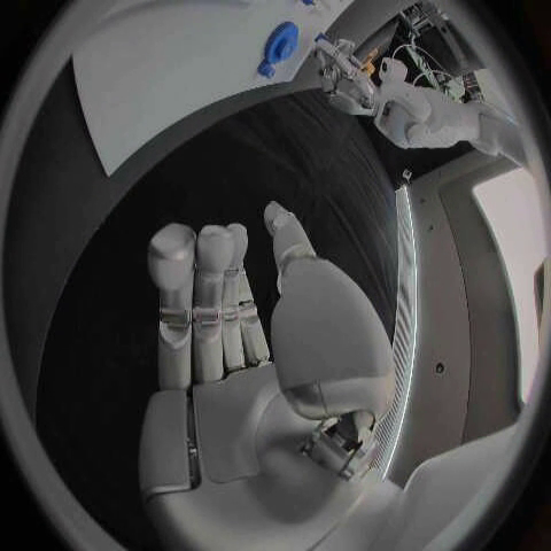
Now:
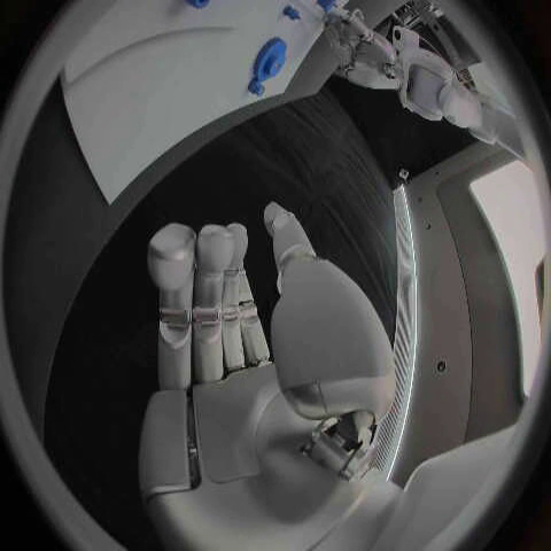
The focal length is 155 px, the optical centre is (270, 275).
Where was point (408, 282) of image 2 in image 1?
[408, 281]
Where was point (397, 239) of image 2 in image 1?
[399, 238]
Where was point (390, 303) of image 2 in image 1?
[390, 301]
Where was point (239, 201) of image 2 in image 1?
[241, 190]
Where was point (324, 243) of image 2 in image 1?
[325, 240]
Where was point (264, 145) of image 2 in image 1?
[268, 136]
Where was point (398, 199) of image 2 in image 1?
[401, 198]
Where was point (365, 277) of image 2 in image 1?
[366, 274]
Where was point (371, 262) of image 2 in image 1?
[372, 259]
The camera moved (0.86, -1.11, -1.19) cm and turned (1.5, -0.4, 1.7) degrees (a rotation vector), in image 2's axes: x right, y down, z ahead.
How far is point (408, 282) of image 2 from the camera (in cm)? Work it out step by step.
Same point in image 1: (408, 281)
Lens distortion: too large to triangulate
Depth ≈ 130.0 cm
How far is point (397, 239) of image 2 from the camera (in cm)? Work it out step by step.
Same point in image 1: (399, 238)
Lens distortion: too large to triangulate
Depth ≈ 164.7 cm
